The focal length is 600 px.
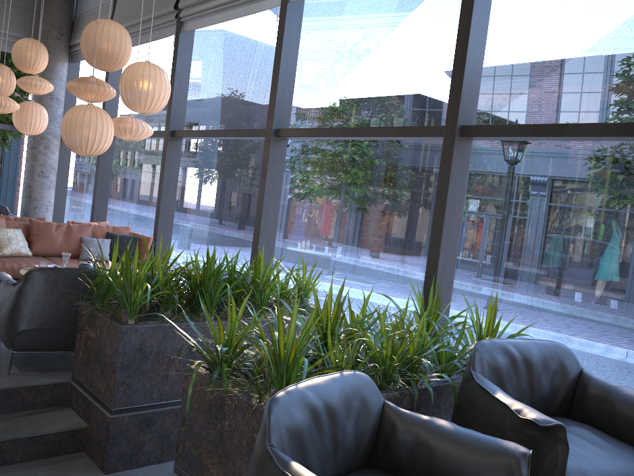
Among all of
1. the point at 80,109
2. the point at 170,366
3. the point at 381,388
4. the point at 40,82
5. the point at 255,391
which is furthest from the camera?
the point at 40,82

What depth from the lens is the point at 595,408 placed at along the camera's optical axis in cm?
311

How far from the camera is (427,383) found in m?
2.91

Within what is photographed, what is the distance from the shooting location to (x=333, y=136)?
16.4ft

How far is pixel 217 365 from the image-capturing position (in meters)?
2.93

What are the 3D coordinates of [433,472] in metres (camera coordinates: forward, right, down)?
(2.33, 0.45, 0.90)

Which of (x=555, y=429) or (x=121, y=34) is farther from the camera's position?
(x=121, y=34)

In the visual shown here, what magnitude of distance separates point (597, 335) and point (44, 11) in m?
9.44

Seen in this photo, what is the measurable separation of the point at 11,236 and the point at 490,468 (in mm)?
5843

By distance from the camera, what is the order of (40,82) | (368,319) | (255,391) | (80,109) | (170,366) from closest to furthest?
(255,391) → (368,319) → (170,366) → (80,109) → (40,82)

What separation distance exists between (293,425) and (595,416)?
72.7 inches

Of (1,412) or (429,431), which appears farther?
(1,412)

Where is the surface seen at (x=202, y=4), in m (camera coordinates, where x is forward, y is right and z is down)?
(6.64, -1.29, -2.61)

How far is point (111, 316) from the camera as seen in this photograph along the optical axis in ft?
12.2

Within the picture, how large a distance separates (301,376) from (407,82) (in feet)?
9.16

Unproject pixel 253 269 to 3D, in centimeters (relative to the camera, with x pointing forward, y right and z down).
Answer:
(442, -47, 23)

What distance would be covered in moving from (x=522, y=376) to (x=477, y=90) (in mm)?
1996

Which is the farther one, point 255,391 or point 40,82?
point 40,82

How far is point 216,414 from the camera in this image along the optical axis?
2.70 meters

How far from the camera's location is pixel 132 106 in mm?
5416

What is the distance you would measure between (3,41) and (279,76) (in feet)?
20.9

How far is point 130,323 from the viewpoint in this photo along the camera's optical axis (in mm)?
3613

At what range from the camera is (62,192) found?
33.2 ft
